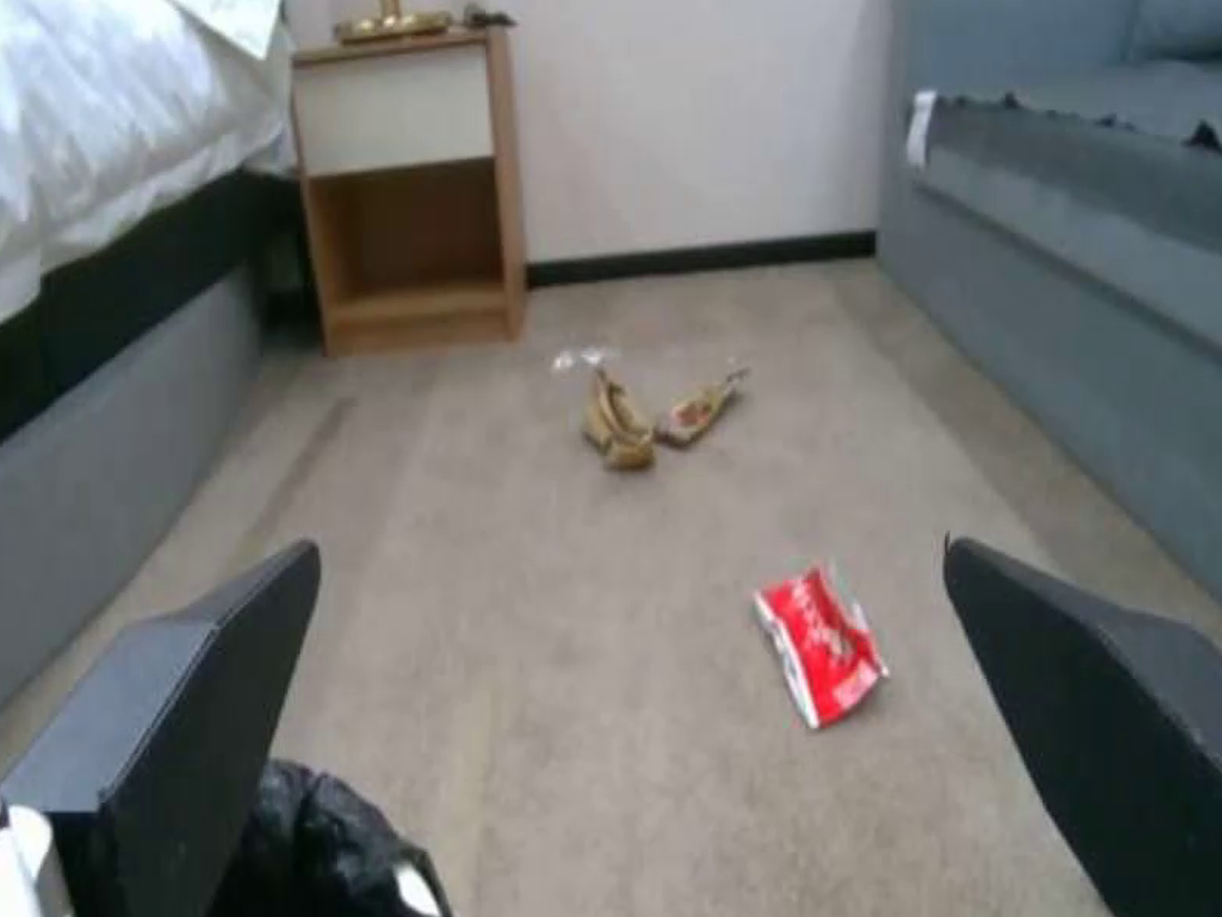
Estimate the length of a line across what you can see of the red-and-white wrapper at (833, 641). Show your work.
Actual span: about 8.2 cm
Edges: (783, 663), (868, 627)
Span in the image = sqrt((868 - 783)^2 + (663 - 627)^2) = 92 px
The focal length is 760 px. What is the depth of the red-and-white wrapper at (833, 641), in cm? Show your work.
Depth = focal length * actual span / span in the image = 760 * 8.2 / 92 = 67.7 cm
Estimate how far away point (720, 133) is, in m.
1.72
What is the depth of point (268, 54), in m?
1.25
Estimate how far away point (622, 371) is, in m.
1.38
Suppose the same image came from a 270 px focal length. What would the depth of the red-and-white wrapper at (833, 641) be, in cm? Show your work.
Depth = focal length * actual span / span in the image = 270 * 8.2 / 92 = 24.1 cm
